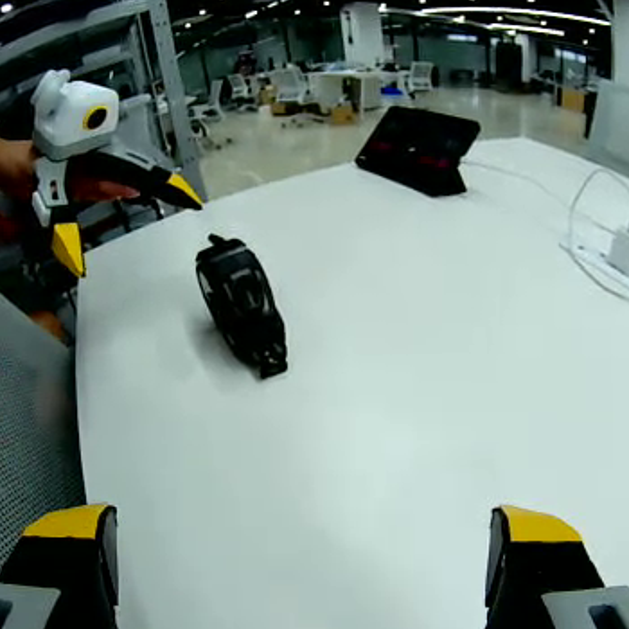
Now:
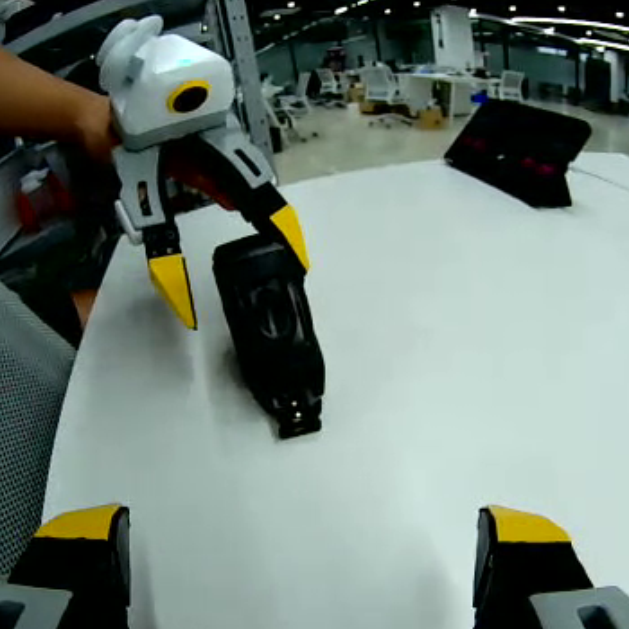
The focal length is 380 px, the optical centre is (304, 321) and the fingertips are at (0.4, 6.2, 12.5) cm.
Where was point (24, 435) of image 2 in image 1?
[46, 425]
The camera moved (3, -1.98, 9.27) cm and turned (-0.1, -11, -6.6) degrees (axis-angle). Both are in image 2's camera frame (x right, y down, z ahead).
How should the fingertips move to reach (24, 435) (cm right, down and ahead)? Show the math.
Same point in image 1: (46, 425)
Lens distortion: too large to triangulate
Depth ≈ 22.4 cm
Right of the camera ≈ -21.4 cm
Down from the camera ≈ 8.8 cm
Offset = (right, down, depth) - fingertips = (-21.4, 8.8, 22.4) - (0.4, 6.2, 12.5) = (-21.8, 2.6, 9.9) cm
Between the fingers? no
